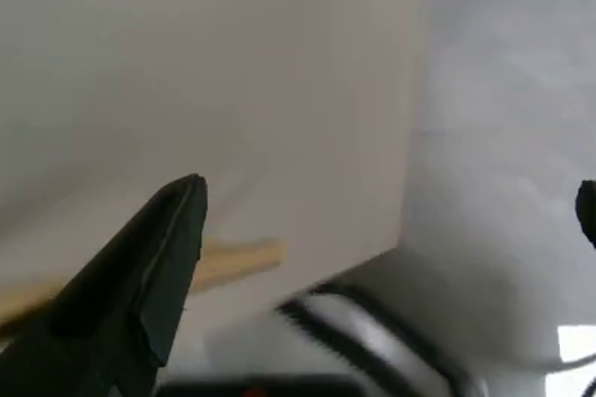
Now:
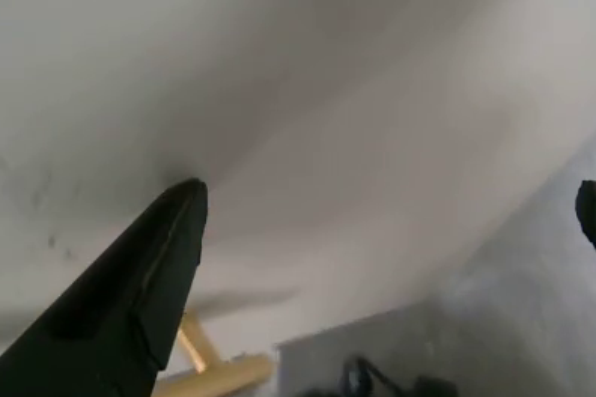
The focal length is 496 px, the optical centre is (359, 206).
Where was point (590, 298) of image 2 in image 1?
[418, 169]
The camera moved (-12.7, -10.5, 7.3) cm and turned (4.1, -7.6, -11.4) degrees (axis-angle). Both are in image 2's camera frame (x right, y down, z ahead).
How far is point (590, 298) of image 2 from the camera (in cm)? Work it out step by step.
In image 1: (418, 169)
Lens distortion: small
Corrected for the turn = (418, 169) rotated by (-4.1, 7.6, 11.4) degrees = (488, 223)
Parallax in x = 488 − 590 = -102 px
Pixels from centre = 488 − 359 = 129 px
Depth = (focal length × move right − pixels from centre × move ahead) / parallax = (496 × (-12.7) − 129 × 7.3) / (-102) = (-6299.2 − 941.7) / (-102) = -7240.9 / (-102) = 71.0 cm
